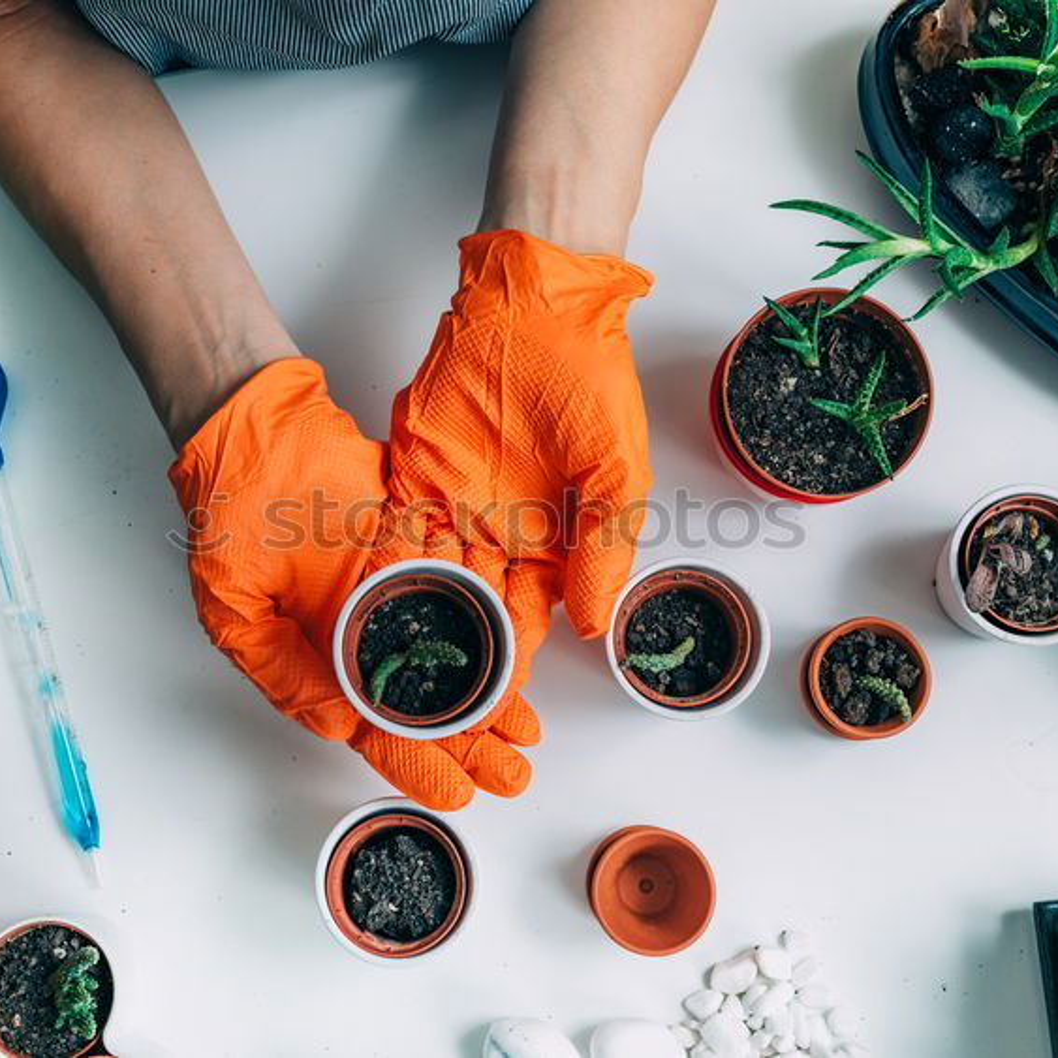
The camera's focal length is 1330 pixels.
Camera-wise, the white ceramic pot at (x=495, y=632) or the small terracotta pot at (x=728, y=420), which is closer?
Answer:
The white ceramic pot
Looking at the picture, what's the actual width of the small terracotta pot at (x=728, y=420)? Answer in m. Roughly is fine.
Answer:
0.09 m
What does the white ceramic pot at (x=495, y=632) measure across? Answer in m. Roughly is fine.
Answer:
0.06 m
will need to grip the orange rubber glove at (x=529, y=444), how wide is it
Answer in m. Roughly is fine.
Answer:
0.10 m
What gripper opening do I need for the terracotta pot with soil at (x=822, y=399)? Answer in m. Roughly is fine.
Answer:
0.09 m
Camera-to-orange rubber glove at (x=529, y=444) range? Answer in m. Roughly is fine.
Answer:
0.51 m
